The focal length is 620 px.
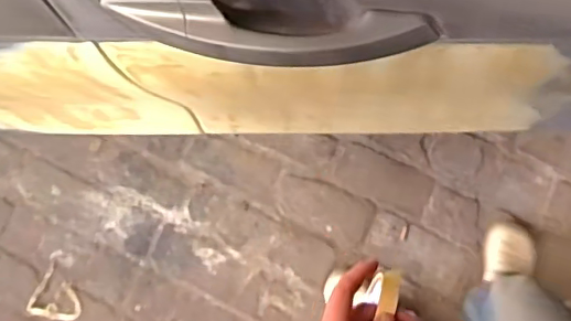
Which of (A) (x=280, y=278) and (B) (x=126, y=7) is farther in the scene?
(A) (x=280, y=278)

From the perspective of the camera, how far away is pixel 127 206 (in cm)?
150.9

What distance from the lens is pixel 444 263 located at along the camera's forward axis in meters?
1.412

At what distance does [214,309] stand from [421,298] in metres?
0.483

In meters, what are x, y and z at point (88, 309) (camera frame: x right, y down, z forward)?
(-0.456, 0.344, 1.483)

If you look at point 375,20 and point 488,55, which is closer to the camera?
point 375,20

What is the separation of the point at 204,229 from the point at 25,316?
458mm

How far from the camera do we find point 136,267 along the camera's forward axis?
1.488m

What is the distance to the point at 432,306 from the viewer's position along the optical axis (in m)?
1.429

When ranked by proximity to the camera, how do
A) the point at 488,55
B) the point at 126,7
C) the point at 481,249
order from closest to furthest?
the point at 126,7
the point at 488,55
the point at 481,249

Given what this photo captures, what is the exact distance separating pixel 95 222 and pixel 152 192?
155 mm

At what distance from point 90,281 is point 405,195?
2.507 ft

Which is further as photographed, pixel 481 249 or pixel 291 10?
pixel 481 249

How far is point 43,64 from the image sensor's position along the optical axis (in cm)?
57.6

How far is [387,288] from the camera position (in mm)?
517

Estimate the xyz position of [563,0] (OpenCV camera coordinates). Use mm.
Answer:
(223, -128, 477)

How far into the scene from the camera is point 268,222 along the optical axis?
1.472 m

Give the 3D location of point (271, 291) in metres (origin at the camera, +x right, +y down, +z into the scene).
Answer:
(-0.030, 0.304, 1.462)

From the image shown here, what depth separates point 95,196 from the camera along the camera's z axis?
1503mm

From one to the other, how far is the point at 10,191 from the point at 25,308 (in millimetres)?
276

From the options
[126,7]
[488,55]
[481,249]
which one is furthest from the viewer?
[481,249]

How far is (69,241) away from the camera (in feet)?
4.948

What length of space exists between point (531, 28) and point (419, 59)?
10.1 cm
